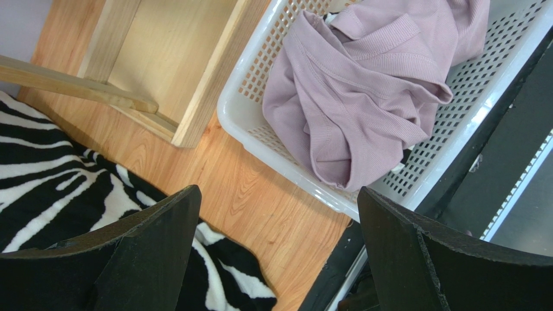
Input: Starting at the middle of the photo, does the path to the white laundry basket at pixel (481, 78) head towards or away from the left border?
Output: away from
Input: Someone directly in front of the camera, looking back at it, wants to face the white laundry basket at pixel (481, 78). Should they turn left or right?
Output: left
